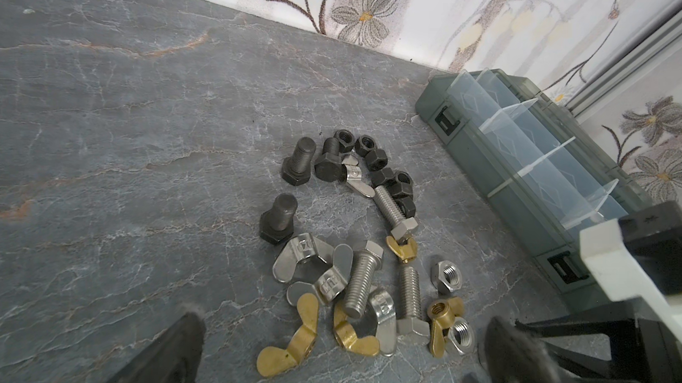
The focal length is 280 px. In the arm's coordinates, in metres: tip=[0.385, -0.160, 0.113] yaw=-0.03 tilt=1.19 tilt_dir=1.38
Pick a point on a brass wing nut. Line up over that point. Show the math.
Brass wing nut: pixel (276, 360)
Going straight down, the gripper lands at: (276, 368)
Gap right in the picture ≈ -0.001 m
Gap up in the picture ≈ 0.004 m
Picture right, in the arm's axes = (cos(yaw), sin(yaw)) = (cos(-0.03), sin(-0.03)) = (1.000, -0.030)
Picture up, in the arm's axes = (-sin(yaw), cos(yaw)) = (0.030, 1.000)
Move = gap right · picture right + gap up · picture up = -0.001 · (1.000, -0.030) + 0.004 · (0.030, 1.000) = (-0.001, 0.004) m
Target = tip + move = (0.385, -0.160) + (-0.001, 0.004) = (0.384, -0.156) m
Length of the move = √((-0.001)² + 0.004²) = 0.004 m
Lined up before the move (within 0.02 m)? 0.004 < 0.02, so yes
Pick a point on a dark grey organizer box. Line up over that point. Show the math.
Dark grey organizer box: pixel (549, 242)
Going straight down, the gripper lands at: (276, 368)
Gap right in the picture ≈ 0.263 m
Gap up in the picture ≈ 0.108 m
Picture right, in the arm's axes = (cos(yaw), sin(yaw)) = (cos(-0.03), sin(-0.03)) = (1.000, -0.030)
Picture up, in the arm's axes = (-sin(yaw), cos(yaw)) = (0.030, 1.000)
Move = gap right · picture right + gap up · picture up = 0.263 · (1.000, -0.030) + 0.108 · (0.030, 1.000) = (0.266, 0.100) m
Target = tip + move = (0.385, -0.160) + (0.266, 0.100) = (0.651, -0.060) m
Length of the move = √(0.266² + 0.100²) = 0.284 m
Lined up before the move (within 0.02 m)? 0.284 ≥ 0.02, so no
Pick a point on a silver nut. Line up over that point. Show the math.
Silver nut: pixel (459, 344)
Going straight down, the gripper lands at: (276, 368)
Gap right in the picture ≈ 0.143 m
Gap up in the picture ≈ 0.020 m
Picture right, in the arm's axes = (cos(yaw), sin(yaw)) = (cos(-0.03), sin(-0.03)) = (1.000, -0.030)
Picture up, in the arm's axes = (-sin(yaw), cos(yaw)) = (0.030, 1.000)
Move = gap right · picture right + gap up · picture up = 0.143 · (1.000, -0.030) + 0.020 · (0.030, 1.000) = (0.144, 0.016) m
Target = tip + move = (0.385, -0.160) + (0.144, 0.016) = (0.529, -0.144) m
Length of the move = √(0.144² + 0.016²) = 0.145 m
Lined up before the move (within 0.02 m)? 0.145 ≥ 0.02, so no
